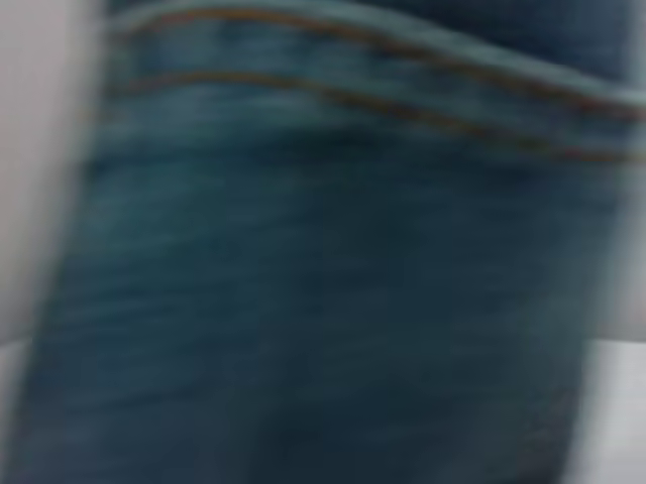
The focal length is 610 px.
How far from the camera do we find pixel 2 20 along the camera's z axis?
55.4cm

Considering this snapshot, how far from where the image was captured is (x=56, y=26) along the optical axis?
1.758ft

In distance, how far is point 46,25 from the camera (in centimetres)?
53.9
